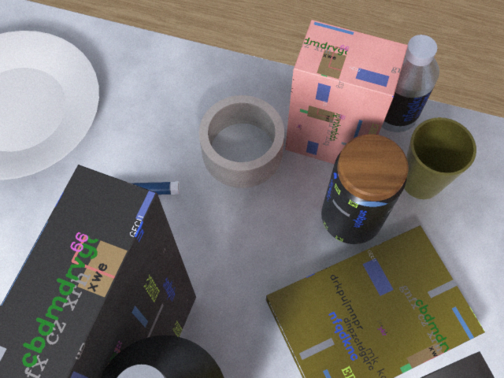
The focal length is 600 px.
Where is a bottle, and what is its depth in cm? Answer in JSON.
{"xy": [413, 84], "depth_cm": 64.4}
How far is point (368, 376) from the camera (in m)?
0.60
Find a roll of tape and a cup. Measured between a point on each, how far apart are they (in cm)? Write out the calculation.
Roll of tape: at (242, 115), depth: about 71.9 cm
Cup: at (439, 154), depth: about 68.6 cm
Difference in the image plane: about 23.0 cm
Depth difference = 71.9 - 68.6 = 3.3 cm
Straight-line distance = sqrt(difference in the image plane^2 + depth difference^2) = sqrt(23.0^2 + 3.3^2) = 23.2 cm
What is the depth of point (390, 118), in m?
0.71
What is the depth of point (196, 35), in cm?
160.3
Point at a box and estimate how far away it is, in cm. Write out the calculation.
Location: (340, 89)
Edge pixels: (292, 82), (388, 109)
Span in pixels = sqrt((388 - 292)^2 + (109 - 82)^2) = 100 px
Real span: about 9.5 cm
Depth = focal length * real span / span in pixels = 600 * 9.5 / 100 = 57.0 cm
